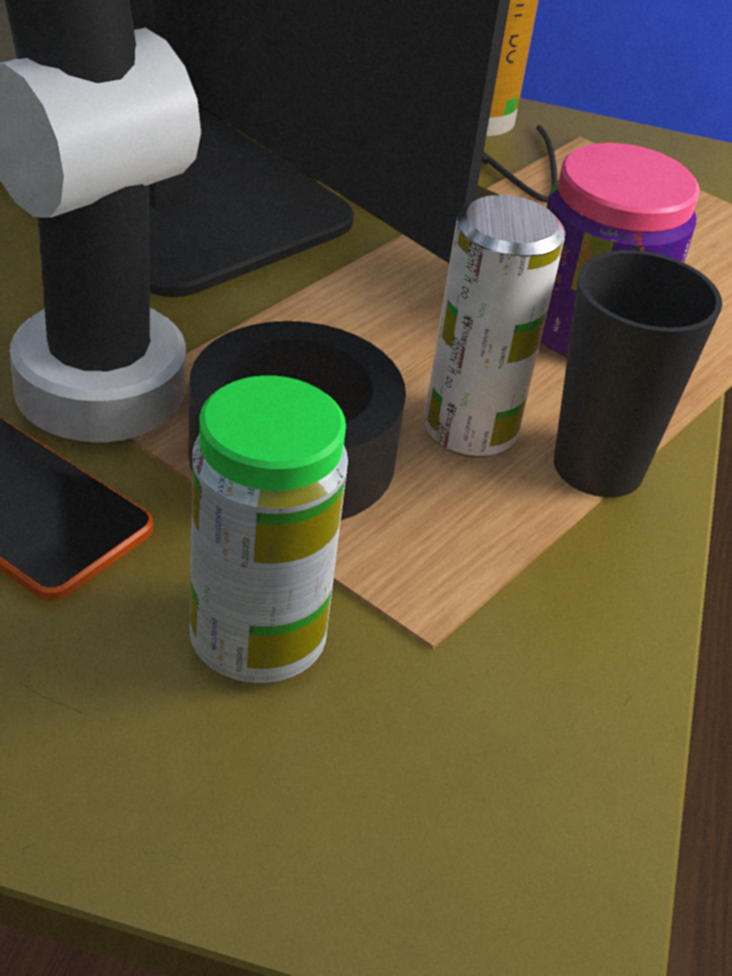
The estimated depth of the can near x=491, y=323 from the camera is 649 millimeters.
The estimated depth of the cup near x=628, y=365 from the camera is 632 millimeters.
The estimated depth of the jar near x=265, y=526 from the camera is 513 millimeters.
